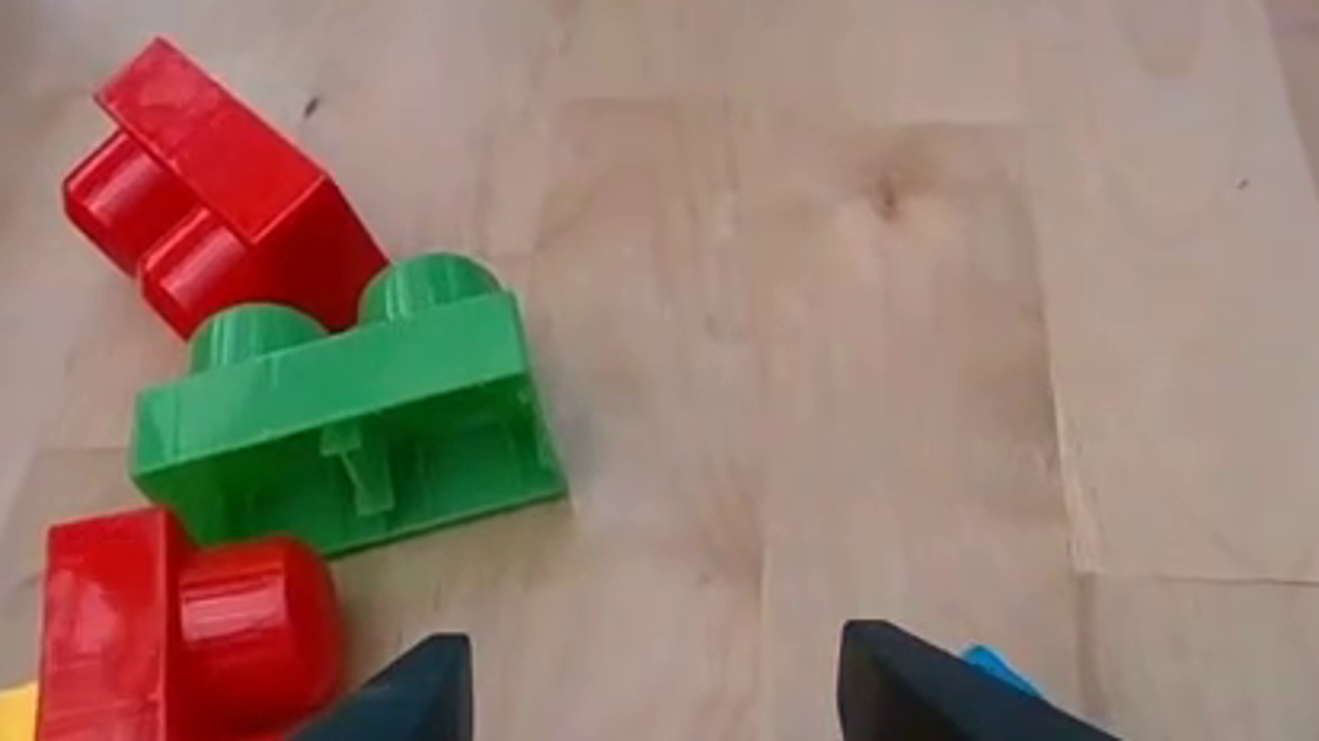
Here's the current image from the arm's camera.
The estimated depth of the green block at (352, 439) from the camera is 6.3 inches.
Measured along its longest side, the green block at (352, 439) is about 2.4 inches.
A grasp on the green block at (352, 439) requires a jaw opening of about 1.6 inches.
